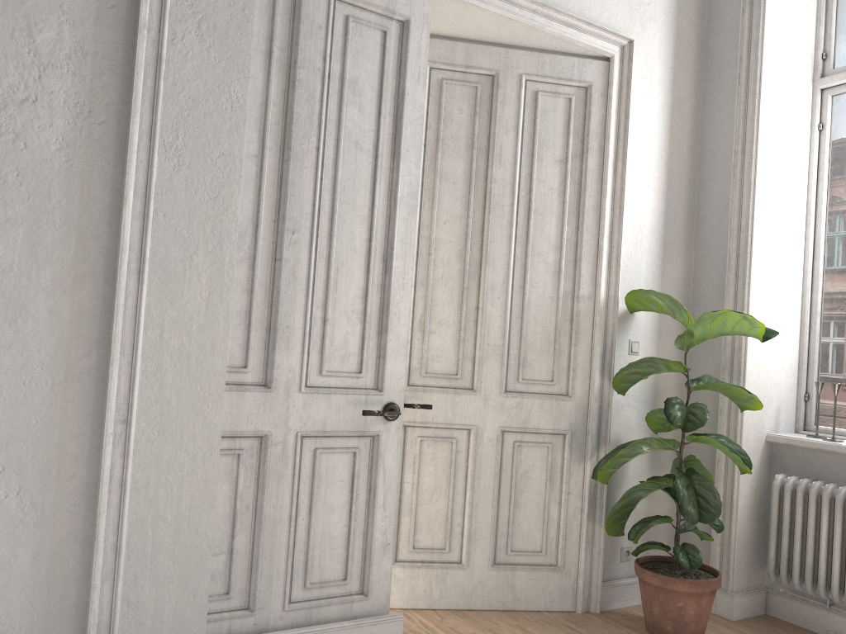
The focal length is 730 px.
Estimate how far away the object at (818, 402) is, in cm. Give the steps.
Edge pixels: (817, 381), (817, 438)
Physical size: about 29.9 cm
Size in pixels = 438 - 381 = 57 px
Distance = focal length * physical size / size in pixels = 730 * 29.9 / 57 = 382.9 cm
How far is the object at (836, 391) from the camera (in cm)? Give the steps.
Edge pixels: (835, 382), (832, 442)
Physical size: about 30.0 cm
Size in pixels = sqrt((835 - 832)^2 + (442 - 382)^2) = 60 px
Distance = focal length * physical size / size in pixels = 730 * 30.0 / 60 = 365.0 cm
